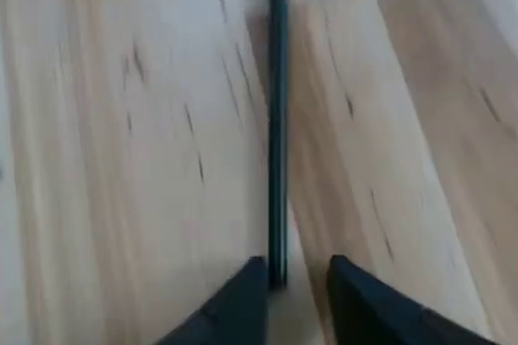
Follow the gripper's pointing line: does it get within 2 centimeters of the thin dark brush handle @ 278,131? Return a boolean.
False
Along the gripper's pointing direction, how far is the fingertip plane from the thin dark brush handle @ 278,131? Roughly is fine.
0.02 meters
